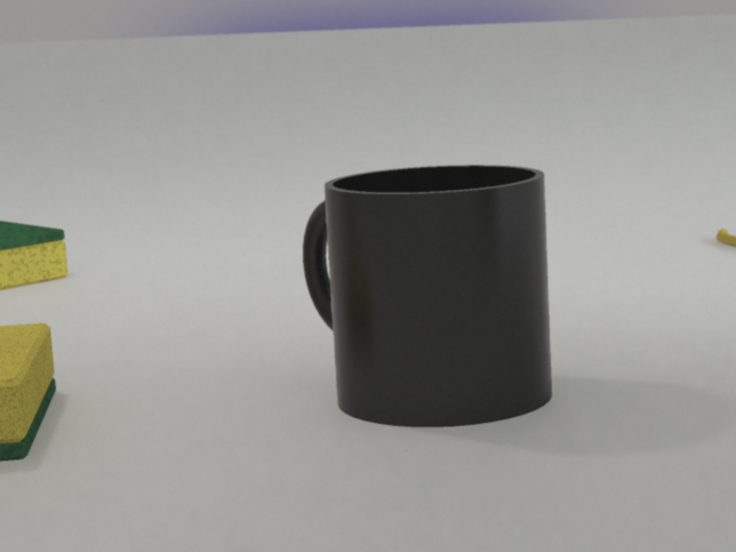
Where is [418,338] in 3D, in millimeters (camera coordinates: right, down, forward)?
(18, 22, 551)

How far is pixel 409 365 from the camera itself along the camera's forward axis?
554 millimetres

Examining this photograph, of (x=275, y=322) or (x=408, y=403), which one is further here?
(x=275, y=322)

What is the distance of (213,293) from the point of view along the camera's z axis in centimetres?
83.0

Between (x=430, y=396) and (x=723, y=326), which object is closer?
(x=430, y=396)

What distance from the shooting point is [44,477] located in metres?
0.523

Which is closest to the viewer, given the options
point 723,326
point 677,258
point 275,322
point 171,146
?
point 723,326

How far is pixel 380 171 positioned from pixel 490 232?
0.079 meters

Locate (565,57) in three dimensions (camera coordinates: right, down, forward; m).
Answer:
(0.372, -0.412, 2.975)

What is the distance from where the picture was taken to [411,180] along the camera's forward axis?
2.026 ft

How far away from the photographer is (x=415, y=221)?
1.783 ft

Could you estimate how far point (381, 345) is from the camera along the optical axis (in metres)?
0.558

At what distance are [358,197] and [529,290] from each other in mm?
70

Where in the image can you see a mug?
(434, 293)

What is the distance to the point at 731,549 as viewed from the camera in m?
0.424

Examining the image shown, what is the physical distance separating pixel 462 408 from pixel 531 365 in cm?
3.2

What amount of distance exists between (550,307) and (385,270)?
211 millimetres

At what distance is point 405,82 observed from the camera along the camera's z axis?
2.502 meters
